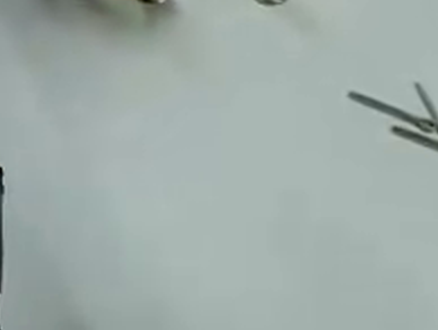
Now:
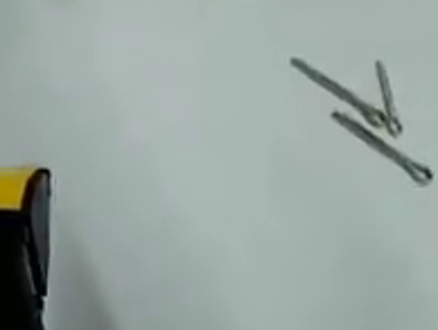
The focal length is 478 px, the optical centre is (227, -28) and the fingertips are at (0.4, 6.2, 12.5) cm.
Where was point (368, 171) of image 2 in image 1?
[430, 167]
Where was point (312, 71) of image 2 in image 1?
[367, 99]
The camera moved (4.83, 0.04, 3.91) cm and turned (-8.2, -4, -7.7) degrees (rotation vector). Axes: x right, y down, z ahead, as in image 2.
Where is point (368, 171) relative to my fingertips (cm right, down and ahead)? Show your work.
Match in image 1: (430, 167)
Lens distortion: too large to triangulate
Depth by eye ≈ 17.8 cm
Right of the camera ≈ 5.8 cm
Down from the camera ≈ 8.2 cm
From the fingertips = (right, down, depth) − fingertips = (5.8, 8.2, 17.8) − (0.4, 6.2, 12.5) = (5.4, 2.0, 5.3) cm
Between the fingers? no
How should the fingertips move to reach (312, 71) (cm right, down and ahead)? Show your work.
Match in image 1: (367, 99)
Lens distortion: too large to triangulate
Depth by eye ≈ 21.7 cm
Right of the camera = (x − centre x) × depth ÷ focal length = (312 − 227) × 21.7 ÷ 478 = 3.9 cm
Down from the camera = (y − centre y) × depth ÷ focal length = (71 − (-28)) × 21.7 ÷ 478 = 4.5 cm
From the fingertips = (right, down, depth) − fingertips = (3.9, 4.5, 21.7) − (0.4, 6.2, 12.5) = (3.5, -1.7, 9.2) cm
Between the fingers? no
